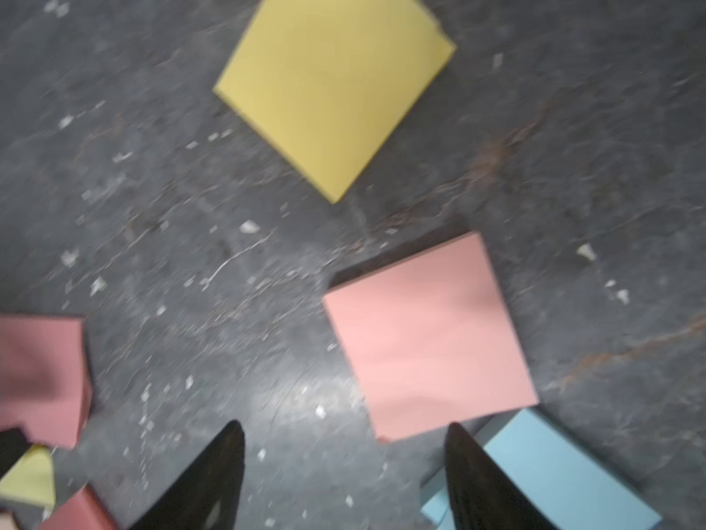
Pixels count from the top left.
How far away along the pointing direction is the yellow square near x=332, y=65 from the gripper fingertips in mm? Don't use digits.
Answer:
Ninety-four millimetres.
Is it an upward or downward move in the gripper's image to point at the yellow square near x=332, y=65?
Answer:
Up.
What forward advance puts the fingertips level with the pink page near x=421, y=321 in mm? Don't use digits.
Answer:
Fifty-nine millimetres.
Need the left-right offset of the yellow square near x=332, y=65 wrt the fingertips. [mm] Don't use digits.
Answer:
Eight millimetres to the left.
For alignment with the pink page near x=421, y=321, is a rightward move of the end effector required?
Answer:
Yes.
